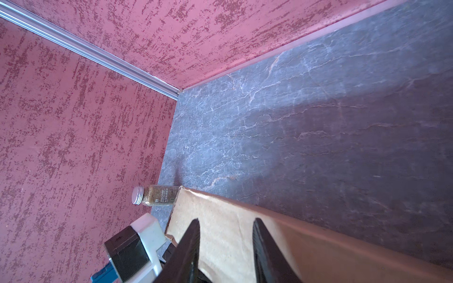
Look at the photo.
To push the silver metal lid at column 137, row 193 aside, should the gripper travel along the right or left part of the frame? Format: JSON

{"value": "left"}

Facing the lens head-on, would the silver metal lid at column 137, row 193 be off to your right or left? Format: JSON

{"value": "right"}

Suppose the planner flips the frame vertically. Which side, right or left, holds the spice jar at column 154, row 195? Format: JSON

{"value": "left"}

